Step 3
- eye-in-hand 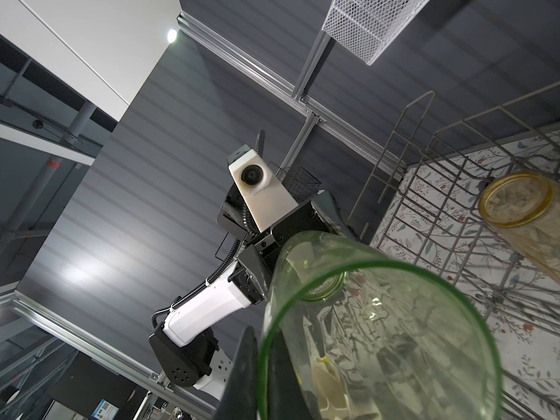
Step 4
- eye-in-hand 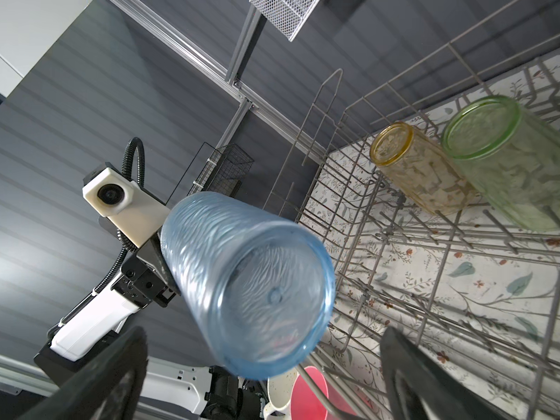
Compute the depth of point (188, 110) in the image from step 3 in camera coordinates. approximately 79 cm
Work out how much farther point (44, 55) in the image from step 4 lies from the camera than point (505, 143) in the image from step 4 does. approximately 42 cm
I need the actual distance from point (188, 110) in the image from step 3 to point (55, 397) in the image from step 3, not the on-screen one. approximately 96 cm
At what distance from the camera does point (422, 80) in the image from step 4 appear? approximately 57 cm
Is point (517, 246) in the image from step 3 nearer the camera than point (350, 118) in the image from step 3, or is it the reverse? point (517, 246) in the image from step 3
